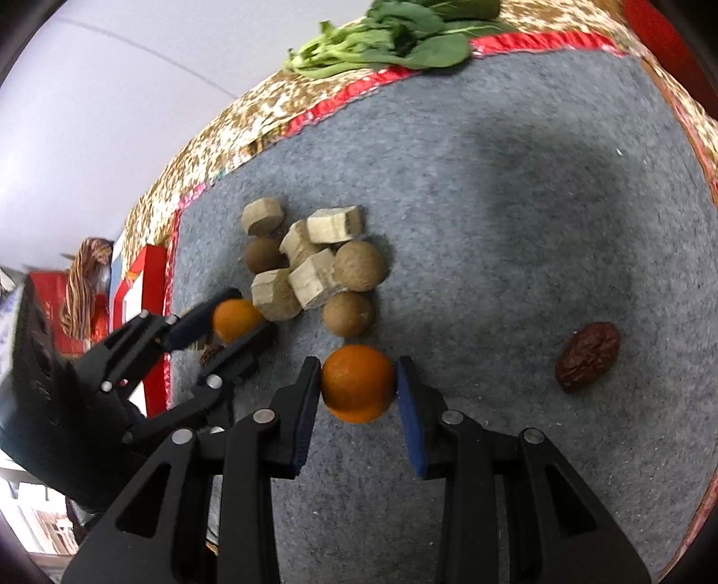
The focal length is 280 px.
The grey felt mat at column 516, row 188 sits 95 mm from the camera.
Of the two, the surface at column 404, row 512 and the surface at column 329, row 456, the one nearest the camera is the surface at column 404, row 512.
In this image, the depth of the surface at column 499, row 272 is roughly 100 mm.
The range offset of the surface at column 328, row 177 beyond the surface at column 168, row 498 is 107 mm.
The camera's distance to the surface at column 402, row 177 is greater than its distance to the surface at column 418, row 484 by 21 mm.
In the real scene, the surface at column 329, row 456 and the grey felt mat at column 516, row 188 are separated by 155 mm, point to point.
